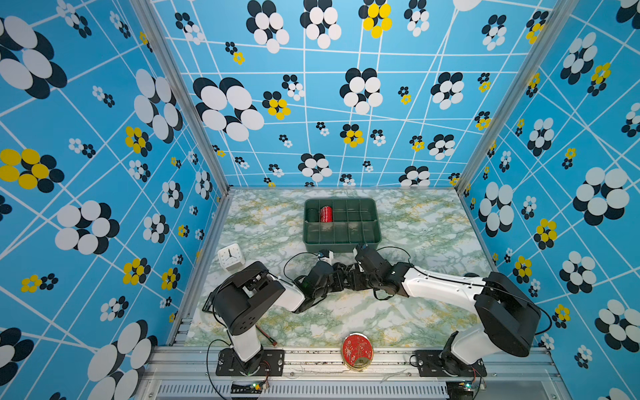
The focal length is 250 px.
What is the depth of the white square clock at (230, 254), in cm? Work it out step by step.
Opposite edges: (221, 264), (239, 245)
True size ≈ 9.7 cm
Size in the image = √((239 − 221)² + (264 − 245)²) = 26 px
Distance from the camera = focal length × true size ÷ size in the image = 250 × 9.7 ÷ 26 = 93.3 cm
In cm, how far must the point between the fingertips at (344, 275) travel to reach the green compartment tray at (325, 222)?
23.6
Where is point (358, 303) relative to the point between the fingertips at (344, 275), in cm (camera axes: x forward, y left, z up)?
-5.3, -4.5, -8.5
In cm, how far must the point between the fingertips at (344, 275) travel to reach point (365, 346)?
24.9
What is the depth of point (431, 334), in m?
0.803
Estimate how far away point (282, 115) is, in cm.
98.2
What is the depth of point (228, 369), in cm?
73.9
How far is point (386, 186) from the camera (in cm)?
126.9
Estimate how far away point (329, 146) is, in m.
1.090
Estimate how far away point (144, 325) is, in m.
0.736
